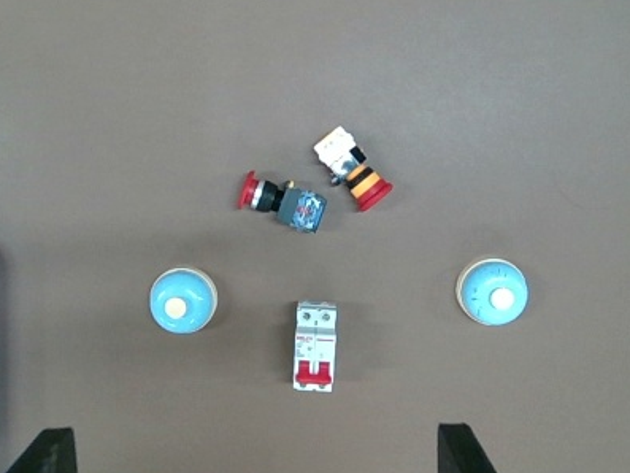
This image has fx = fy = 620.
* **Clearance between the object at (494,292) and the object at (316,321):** 4.6 in
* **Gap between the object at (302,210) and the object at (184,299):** 2.8 in
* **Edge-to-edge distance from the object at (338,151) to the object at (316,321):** 3.6 in
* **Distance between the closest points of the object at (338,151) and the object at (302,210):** 0.7 in
